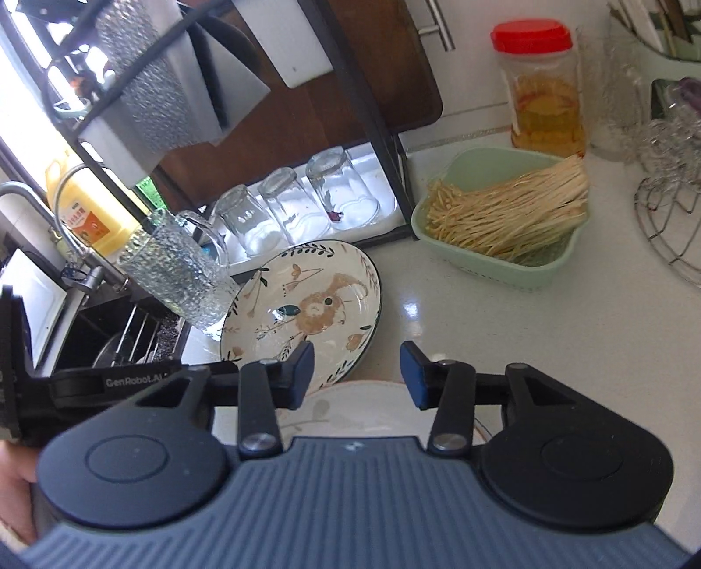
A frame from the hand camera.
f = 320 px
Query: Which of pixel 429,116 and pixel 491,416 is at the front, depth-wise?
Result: pixel 491,416
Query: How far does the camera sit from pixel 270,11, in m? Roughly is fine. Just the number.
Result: 0.17
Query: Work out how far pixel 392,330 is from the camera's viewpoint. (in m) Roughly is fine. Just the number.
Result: 0.27
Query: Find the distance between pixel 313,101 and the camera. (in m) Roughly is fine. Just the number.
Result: 0.31
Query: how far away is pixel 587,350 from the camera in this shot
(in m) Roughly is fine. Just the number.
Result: 0.19
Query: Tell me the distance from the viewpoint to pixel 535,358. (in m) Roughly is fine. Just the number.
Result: 0.21
